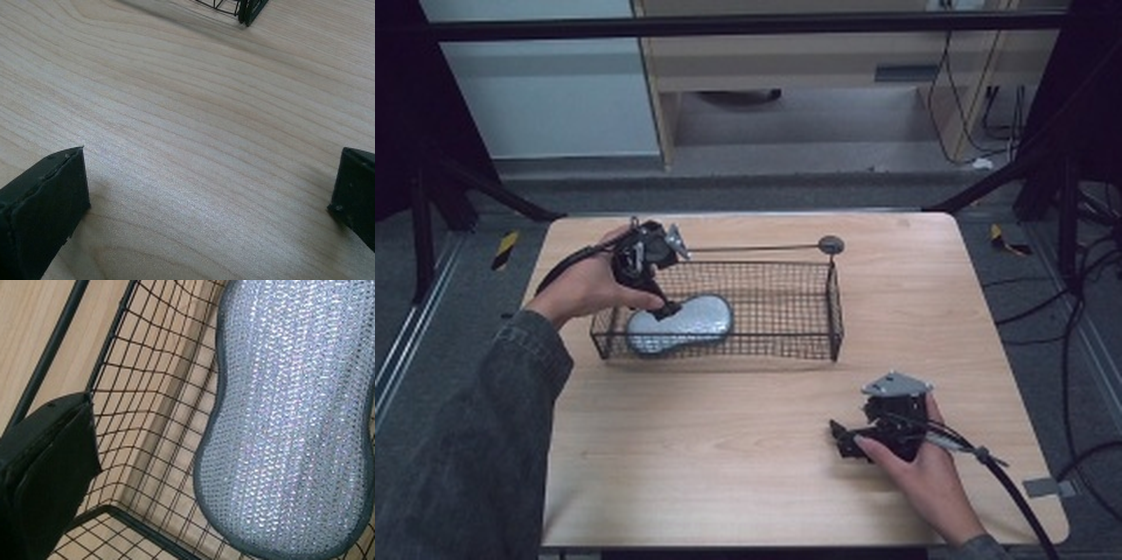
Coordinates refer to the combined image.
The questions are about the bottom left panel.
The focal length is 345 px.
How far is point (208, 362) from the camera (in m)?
0.226
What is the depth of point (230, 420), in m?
0.201
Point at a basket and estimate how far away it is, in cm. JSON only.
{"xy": [137, 355], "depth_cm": 23.9}
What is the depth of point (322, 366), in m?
0.184
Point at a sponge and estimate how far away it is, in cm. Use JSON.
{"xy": [299, 410], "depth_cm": 18.7}
